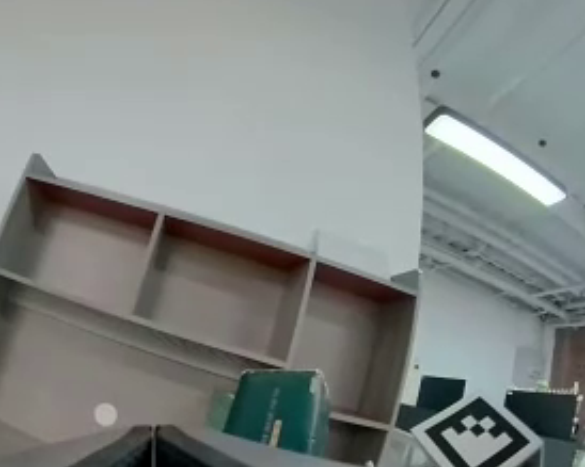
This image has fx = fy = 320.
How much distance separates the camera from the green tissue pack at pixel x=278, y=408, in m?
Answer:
0.283 metres
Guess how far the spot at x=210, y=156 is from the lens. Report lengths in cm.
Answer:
80.8 centimetres
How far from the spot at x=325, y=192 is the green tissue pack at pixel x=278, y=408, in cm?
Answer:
66.9 centimetres
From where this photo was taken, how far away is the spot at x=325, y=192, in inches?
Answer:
35.1 inches
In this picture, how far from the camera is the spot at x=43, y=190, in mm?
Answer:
559 millimetres
